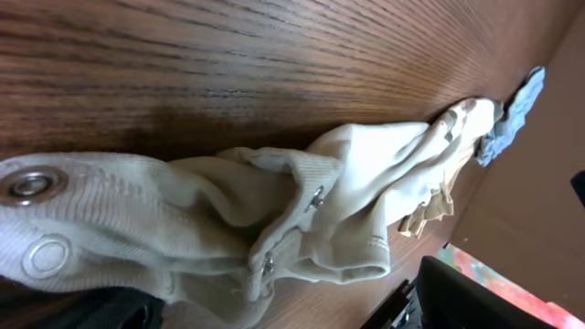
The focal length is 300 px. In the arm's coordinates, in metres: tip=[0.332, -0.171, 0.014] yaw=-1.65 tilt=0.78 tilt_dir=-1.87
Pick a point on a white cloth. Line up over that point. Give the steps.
White cloth: pixel (187, 228)
Going straight down, the gripper lands at: (273, 255)
Error right in the image ≈ -0.022 m
Error up in the image ≈ 0.022 m
Image right, in the arm's axes = (cos(yaw), sin(yaw)) = (cos(-1.65), sin(-1.65)) = (-0.079, -0.997)
Image up, in the arm's axes = (-sin(yaw), cos(yaw)) = (0.997, -0.079)
Move = error right × image right + error up × image up = -0.022 × (-0.079, -0.997) + 0.022 × (0.997, -0.079) = (0.024, 0.020) m
Goal = tip + move = (0.332, -0.171) + (0.024, 0.020) = (0.356, -0.151) m
Length of the move = √(0.024² + 0.020²) = 0.031 m
Lined up to begin with (within 0.02 m)? 0.031 ≥ 0.02, so no
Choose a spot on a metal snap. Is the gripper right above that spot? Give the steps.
Metal snap: pixel (35, 183)
Going straight down, the gripper lands at: (273, 255)
Error right in the image ≈ -0.045 m
Error up in the image ≈ 0.047 m
Image right, in the arm's axes = (cos(yaw), sin(yaw)) = (cos(-1.65), sin(-1.65)) = (-0.079, -0.997)
Image up, in the arm's axes = (-sin(yaw), cos(yaw)) = (0.997, -0.079)
Move = error right × image right + error up × image up = -0.045 × (-0.079, -0.997) + 0.047 × (0.997, -0.079) = (0.050, 0.041) m
Goal = tip + move = (0.332, -0.171) + (0.050, 0.041) = (0.382, -0.130) m
Length of the move = √(0.050² + 0.041²) = 0.065 m
Lined up (within 0.02 m)? 0.065 ≥ 0.02, so no
